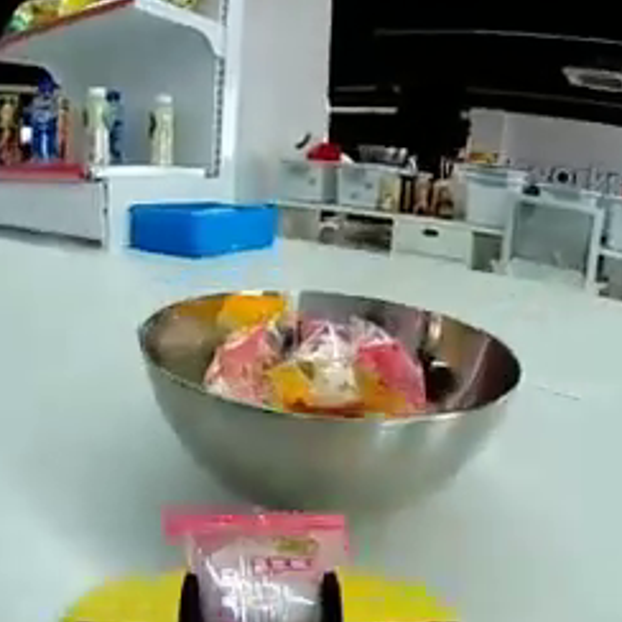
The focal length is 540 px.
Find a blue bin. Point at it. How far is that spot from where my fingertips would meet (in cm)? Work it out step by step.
Where the fingertips would meet: pixel (290, 532), depth ≈ 12.8 cm
Blue bin: pixel (202, 228), depth ≈ 98.6 cm
Forward = object depth - fingertip depth = 98.6 - 12.8 = 85.8 cm
Right of the fingertips ≈ -9.1 cm
Down from the fingertips ≈ -21.3 cm
Distance = √(forward² + right² + down²) = √(85.8² + (-9.1)² + (-21.3)²) = 88.9 cm
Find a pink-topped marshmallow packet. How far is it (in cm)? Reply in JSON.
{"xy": [261, 572], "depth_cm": 10.4}
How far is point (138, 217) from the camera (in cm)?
105.4
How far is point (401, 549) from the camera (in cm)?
24.3
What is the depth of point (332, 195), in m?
2.831
